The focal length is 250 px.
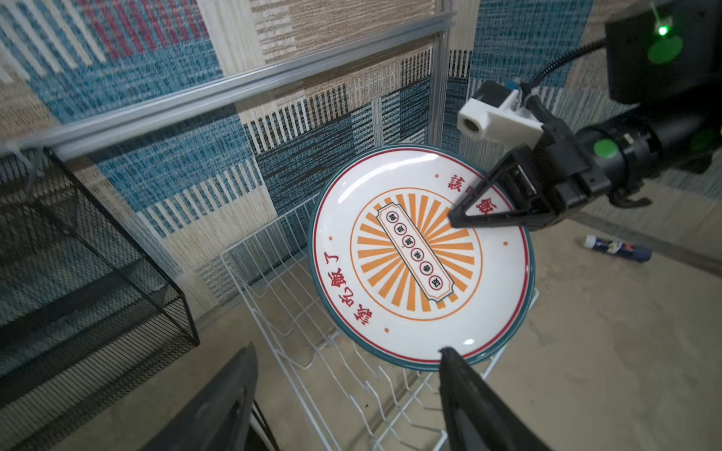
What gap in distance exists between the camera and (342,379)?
41.6cm

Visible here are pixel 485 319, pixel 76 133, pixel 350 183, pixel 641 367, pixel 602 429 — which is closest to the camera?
pixel 485 319

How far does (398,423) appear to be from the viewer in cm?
36.4

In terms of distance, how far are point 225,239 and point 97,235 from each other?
19.6cm

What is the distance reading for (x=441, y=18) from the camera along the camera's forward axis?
58.2cm

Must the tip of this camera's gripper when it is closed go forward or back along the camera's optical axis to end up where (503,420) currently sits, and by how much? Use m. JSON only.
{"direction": "back", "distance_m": 0.030}

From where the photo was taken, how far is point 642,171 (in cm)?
19.8

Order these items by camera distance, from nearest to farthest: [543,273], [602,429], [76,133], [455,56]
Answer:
[76,133], [602,429], [543,273], [455,56]

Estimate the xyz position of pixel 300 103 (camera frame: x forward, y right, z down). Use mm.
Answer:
(519, -95, -220)

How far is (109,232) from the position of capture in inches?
14.97

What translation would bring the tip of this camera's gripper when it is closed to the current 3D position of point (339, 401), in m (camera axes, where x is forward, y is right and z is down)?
(0.301, -0.010, 0.217)

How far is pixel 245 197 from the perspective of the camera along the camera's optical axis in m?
0.53

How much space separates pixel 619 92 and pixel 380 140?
0.54 meters

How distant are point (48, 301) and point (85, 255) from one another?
0.08m

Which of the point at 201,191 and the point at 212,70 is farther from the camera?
the point at 201,191

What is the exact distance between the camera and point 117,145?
36.6cm

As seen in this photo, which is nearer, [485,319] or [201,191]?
[485,319]

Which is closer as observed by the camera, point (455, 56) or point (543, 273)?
point (543, 273)

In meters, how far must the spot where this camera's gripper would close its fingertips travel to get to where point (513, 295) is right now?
0.18

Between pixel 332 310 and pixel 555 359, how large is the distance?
41.0 cm

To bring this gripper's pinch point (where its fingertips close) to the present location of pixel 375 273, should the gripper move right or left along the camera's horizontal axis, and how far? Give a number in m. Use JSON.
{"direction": "right", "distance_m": 0.027}

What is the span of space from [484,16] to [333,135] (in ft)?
1.42

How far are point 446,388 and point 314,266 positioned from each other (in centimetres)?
14.8

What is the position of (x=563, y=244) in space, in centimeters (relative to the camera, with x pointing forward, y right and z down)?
(54.6, 46.9, 5.3)

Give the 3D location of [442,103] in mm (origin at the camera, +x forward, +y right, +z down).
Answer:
(762, 290, -325)

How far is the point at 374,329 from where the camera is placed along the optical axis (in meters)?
0.20

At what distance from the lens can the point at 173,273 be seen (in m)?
0.49
